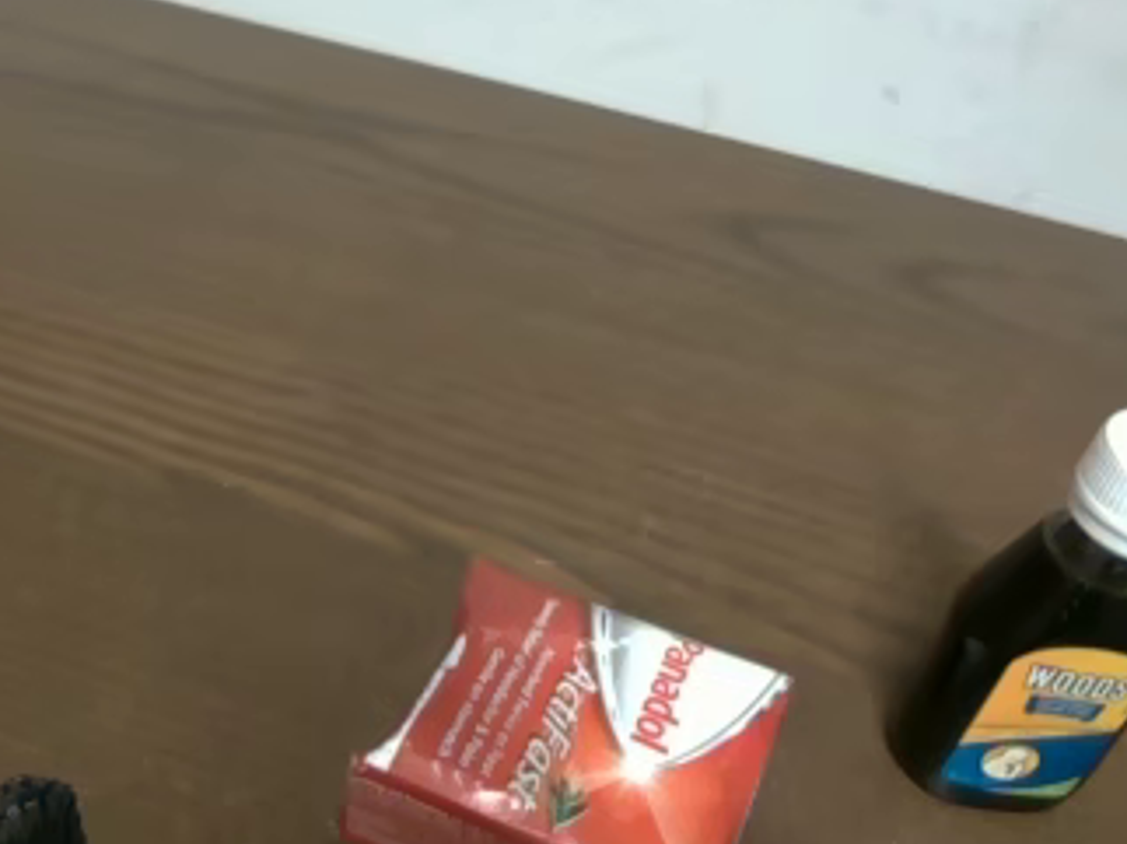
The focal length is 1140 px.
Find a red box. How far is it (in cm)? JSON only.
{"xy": [558, 789], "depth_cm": 24.2}
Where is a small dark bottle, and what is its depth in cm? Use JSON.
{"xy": [1048, 670], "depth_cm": 26.2}
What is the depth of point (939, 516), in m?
0.388
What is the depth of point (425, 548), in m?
0.339
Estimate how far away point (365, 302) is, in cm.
43.6
